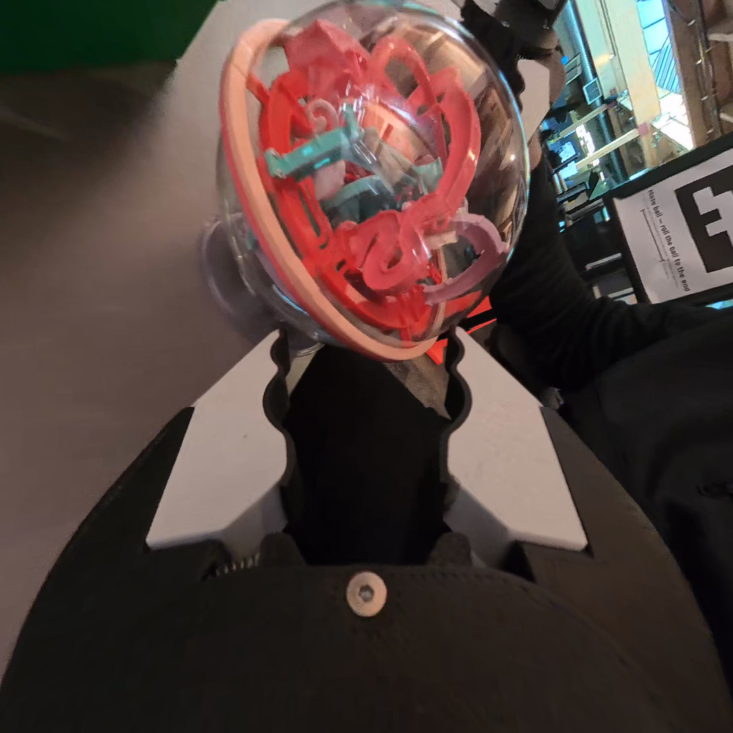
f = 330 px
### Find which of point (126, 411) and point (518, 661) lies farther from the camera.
The more distant is point (126, 411).

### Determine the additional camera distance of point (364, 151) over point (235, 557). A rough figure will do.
The gap is 5 cm.

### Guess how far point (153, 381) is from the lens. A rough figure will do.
The camera is 16 cm from point (153, 381).

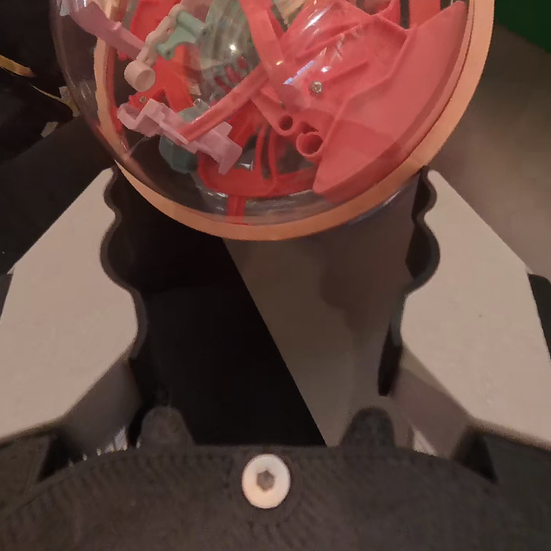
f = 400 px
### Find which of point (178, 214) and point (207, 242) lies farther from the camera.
The more distant is point (207, 242).

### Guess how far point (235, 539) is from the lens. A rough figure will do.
The camera is 5 cm from point (235, 539).

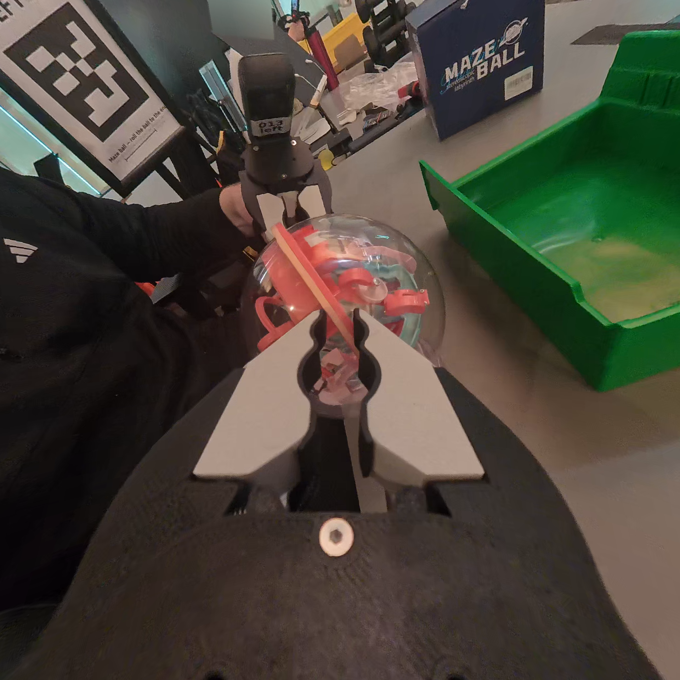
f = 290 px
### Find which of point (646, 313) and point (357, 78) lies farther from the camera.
The more distant is point (357, 78).

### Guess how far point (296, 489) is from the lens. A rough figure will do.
The camera is 27 cm from point (296, 489).

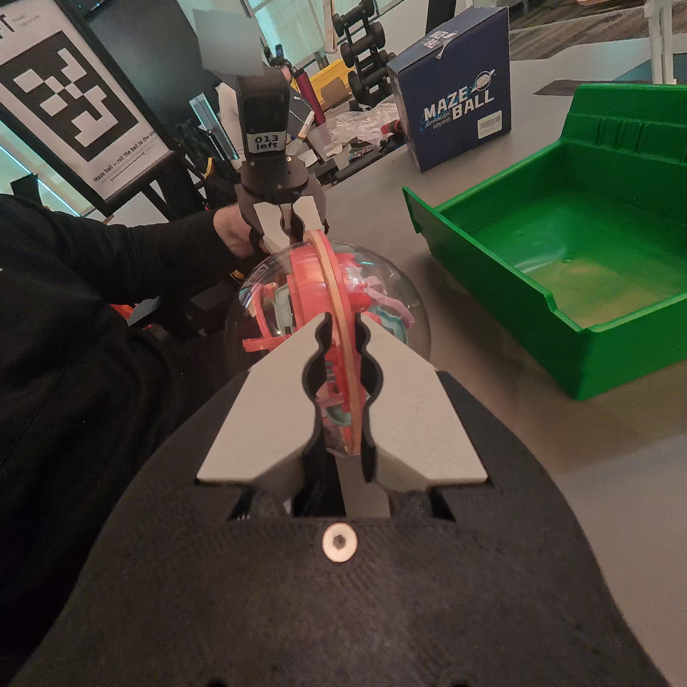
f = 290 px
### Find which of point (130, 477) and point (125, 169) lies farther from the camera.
The more distant is point (125, 169).

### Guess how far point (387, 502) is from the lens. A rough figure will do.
The camera is 23 cm from point (387, 502).

